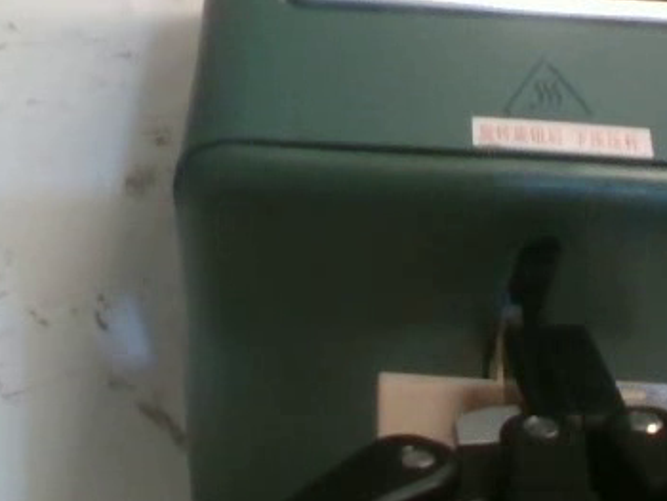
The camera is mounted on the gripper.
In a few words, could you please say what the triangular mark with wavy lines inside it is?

A hot surface warning symbol

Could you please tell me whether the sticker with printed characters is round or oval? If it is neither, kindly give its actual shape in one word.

Rectangular

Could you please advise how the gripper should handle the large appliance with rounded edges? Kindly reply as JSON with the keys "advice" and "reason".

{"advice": "Avoid touching the top casing unless it is known to be cool, and move the gripper slowly near the lever.", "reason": "The casing may be hot, and a hard knock could damage the lever."}

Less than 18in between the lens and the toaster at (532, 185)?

yes

